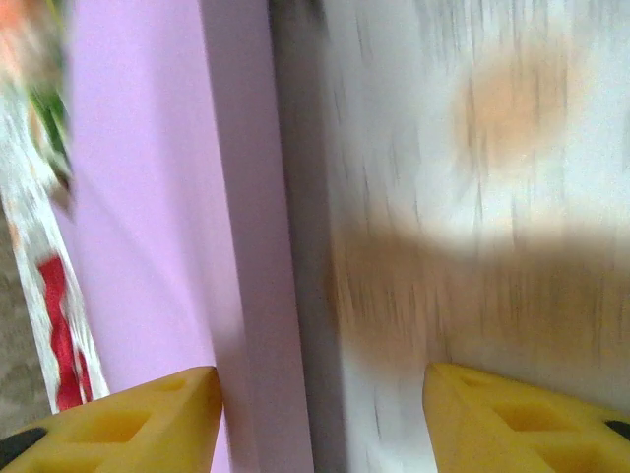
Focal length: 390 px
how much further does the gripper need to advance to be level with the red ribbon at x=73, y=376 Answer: 22.8 centimetres.
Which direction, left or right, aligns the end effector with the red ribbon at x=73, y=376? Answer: Left.
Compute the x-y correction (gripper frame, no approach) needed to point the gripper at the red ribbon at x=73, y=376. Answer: Left: 25.3 centimetres, down: 22.7 centimetres.
